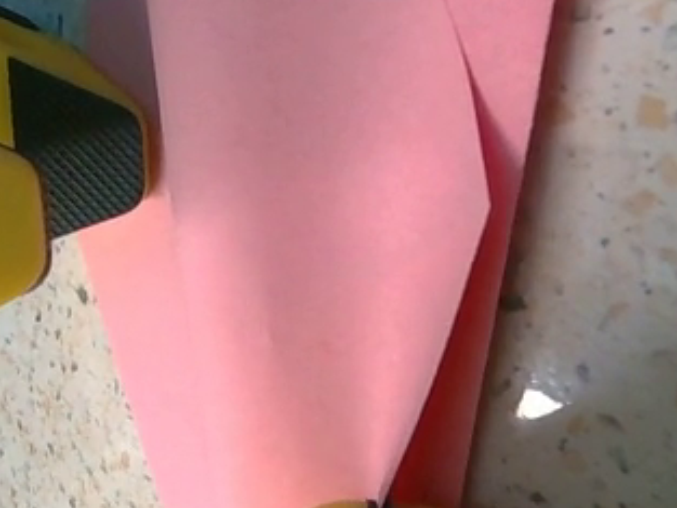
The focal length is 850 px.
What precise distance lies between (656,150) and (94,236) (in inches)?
4.13

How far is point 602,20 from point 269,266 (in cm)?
5.1

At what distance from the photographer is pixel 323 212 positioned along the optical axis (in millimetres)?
96

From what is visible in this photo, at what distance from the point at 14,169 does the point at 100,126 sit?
0.117 feet

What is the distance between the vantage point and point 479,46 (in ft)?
0.257

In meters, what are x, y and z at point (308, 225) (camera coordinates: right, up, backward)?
(-0.003, 0.003, -0.098)

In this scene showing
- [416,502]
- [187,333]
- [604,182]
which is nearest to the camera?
[604,182]

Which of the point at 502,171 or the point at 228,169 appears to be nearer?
the point at 502,171

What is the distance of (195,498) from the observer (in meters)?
0.133

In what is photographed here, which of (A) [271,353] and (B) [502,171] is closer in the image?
(B) [502,171]

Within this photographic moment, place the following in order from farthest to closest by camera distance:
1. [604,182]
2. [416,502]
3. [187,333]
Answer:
[187,333] → [416,502] → [604,182]

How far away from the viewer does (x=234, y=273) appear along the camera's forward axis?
0.110 metres

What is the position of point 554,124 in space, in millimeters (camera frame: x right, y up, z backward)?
(20, 12, -75)

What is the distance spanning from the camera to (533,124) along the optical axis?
0.077 metres

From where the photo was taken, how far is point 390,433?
92 millimetres

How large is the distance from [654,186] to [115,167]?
83 millimetres

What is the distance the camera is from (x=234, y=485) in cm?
11.8

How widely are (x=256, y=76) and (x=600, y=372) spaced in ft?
0.173

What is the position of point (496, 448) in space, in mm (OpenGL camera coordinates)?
(16, -20, -86)

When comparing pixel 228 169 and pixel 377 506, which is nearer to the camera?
pixel 377 506

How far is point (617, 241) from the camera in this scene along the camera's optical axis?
0.072 meters

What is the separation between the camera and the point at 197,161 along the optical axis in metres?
0.113
